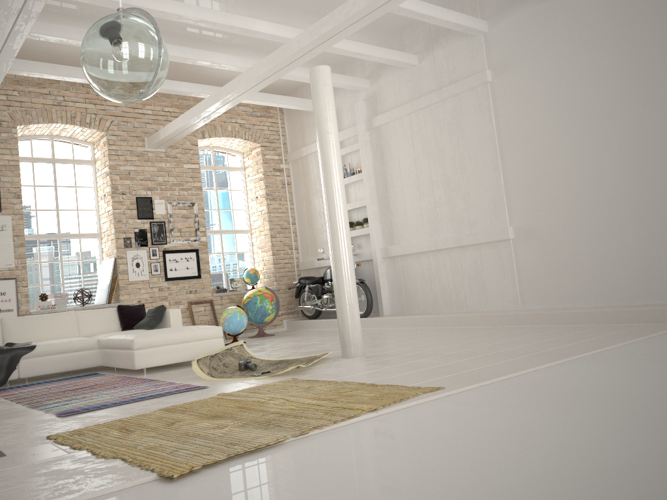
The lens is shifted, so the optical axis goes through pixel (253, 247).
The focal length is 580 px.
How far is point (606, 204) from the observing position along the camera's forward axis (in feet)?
23.0

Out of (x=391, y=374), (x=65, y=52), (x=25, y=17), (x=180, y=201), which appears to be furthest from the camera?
(x=180, y=201)

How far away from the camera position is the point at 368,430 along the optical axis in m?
3.05

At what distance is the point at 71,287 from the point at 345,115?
5.73 metres

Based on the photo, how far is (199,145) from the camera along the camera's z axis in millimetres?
11458

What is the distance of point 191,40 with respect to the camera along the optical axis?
29.6 feet

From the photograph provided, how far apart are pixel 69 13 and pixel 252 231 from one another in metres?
5.58

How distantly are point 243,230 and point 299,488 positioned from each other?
9795 millimetres

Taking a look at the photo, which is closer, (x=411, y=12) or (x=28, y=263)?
(x=411, y=12)

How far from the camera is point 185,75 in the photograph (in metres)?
10.4

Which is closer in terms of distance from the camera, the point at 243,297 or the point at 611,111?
the point at 611,111

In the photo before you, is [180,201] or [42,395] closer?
[42,395]

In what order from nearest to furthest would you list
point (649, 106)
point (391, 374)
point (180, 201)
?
point (391, 374) < point (649, 106) < point (180, 201)

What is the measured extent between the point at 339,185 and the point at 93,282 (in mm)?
5559

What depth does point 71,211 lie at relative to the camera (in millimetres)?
10021

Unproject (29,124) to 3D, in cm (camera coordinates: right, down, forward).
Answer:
(-351, -193, 911)

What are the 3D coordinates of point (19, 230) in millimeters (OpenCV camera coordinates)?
(-3553, -247, 8832)

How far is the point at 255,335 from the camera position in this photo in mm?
10372

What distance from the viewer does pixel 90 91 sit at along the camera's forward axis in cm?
975

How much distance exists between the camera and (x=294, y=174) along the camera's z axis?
11887mm

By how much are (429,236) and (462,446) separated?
6.92m

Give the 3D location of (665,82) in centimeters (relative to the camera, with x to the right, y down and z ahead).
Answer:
(458, -183, 646)

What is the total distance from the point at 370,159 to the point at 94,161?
4876 mm
